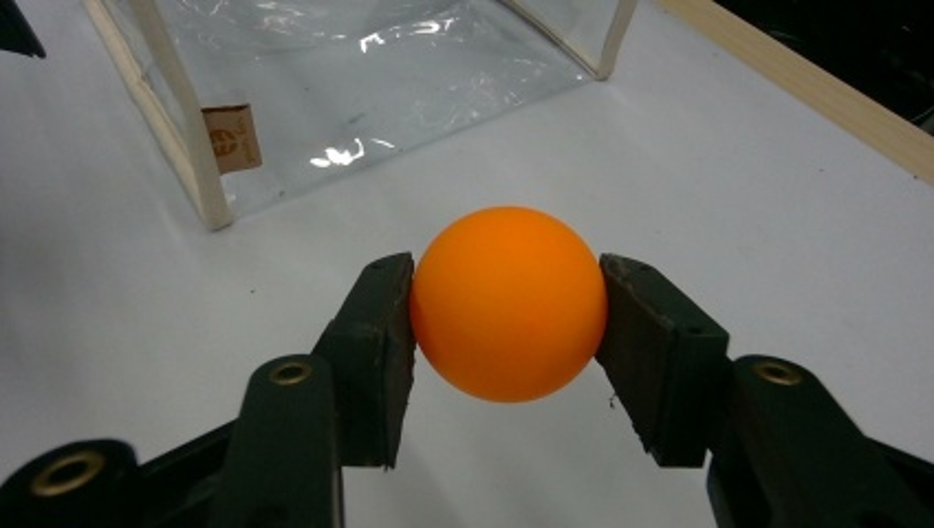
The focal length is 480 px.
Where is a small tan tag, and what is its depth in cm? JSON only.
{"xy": [227, 119], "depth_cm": 17.8}
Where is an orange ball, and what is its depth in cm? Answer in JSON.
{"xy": [507, 302], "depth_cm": 7.0}
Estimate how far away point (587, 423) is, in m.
0.18
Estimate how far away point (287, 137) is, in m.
0.25
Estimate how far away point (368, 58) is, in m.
0.29
